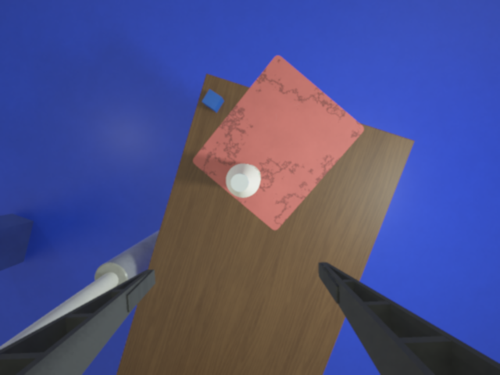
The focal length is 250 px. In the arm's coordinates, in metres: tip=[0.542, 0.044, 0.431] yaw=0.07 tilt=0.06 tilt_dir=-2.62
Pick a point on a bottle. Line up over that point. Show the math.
Bottle: pixel (242, 180)
Where the gripper would land: (258, 189)
Offset right in the picture ≈ -0.020 m
Offset up in the picture ≈ 0.033 m
Picture right, in the arm's axes = (cos(yaw), sin(yaw)) = (cos(0.07), sin(0.07)) = (0.998, 0.070)
Picture up, in the arm's axes = (-sin(yaw), cos(yaw)) = (-0.070, 0.998)
Move = offset right × picture right + offset up × picture up = -0.020 × (0.998, 0.070) + 0.033 × (-0.070, 0.998) = (-0.022, 0.032) m
Goal = tip + move = (0.542, 0.044) + (-0.022, 0.032) = (0.520, 0.076) m
Length of the move = √((-0.022)² + 0.032²) = 0.039 m
Lined up to begin with (within 0.02 m)? 0.039 ≥ 0.02, so no
